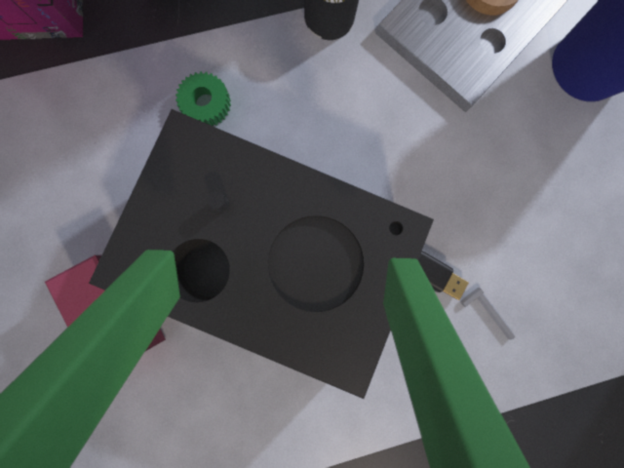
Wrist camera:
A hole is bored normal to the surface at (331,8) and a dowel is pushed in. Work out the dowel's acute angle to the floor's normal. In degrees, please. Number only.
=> 90
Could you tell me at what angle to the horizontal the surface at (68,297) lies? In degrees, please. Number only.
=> 0
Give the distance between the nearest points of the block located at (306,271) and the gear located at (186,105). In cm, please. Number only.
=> 1.3
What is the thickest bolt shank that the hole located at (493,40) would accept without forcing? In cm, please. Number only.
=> 1.6
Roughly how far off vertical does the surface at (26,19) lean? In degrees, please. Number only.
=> 0
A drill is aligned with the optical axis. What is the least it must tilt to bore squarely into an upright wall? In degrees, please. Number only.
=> 85
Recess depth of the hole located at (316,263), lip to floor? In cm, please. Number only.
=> 0.4
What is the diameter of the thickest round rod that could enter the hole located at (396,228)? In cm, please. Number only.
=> 0.6
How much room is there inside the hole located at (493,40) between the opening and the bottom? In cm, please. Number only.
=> 0.5
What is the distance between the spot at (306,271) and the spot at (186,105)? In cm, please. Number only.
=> 12.5
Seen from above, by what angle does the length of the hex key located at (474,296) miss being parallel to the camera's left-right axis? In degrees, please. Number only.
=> 54
